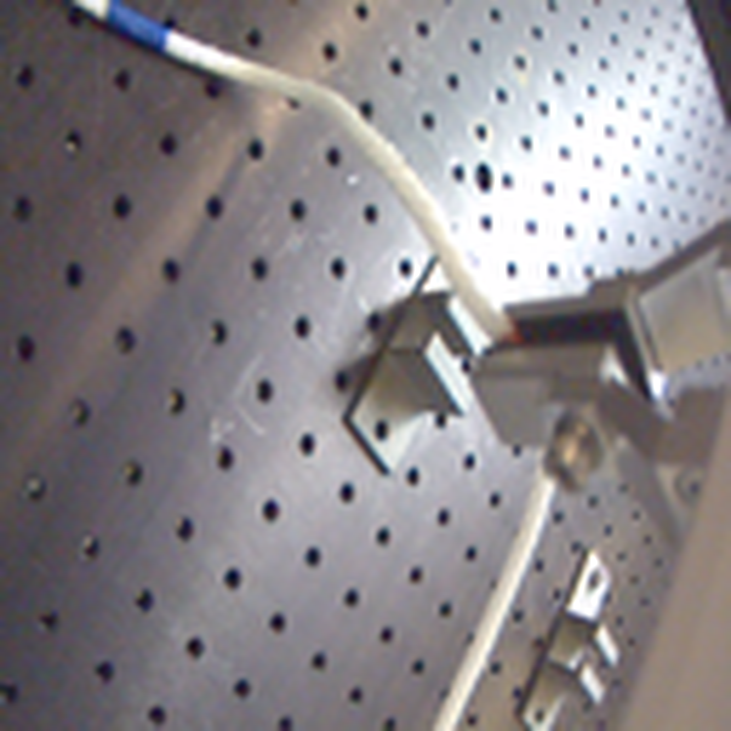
Q: Find a metal fixture. Give the pixel, then the depth in cm.
A: (419, 374), 24.5 cm
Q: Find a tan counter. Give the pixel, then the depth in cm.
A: Tan counter not visible.
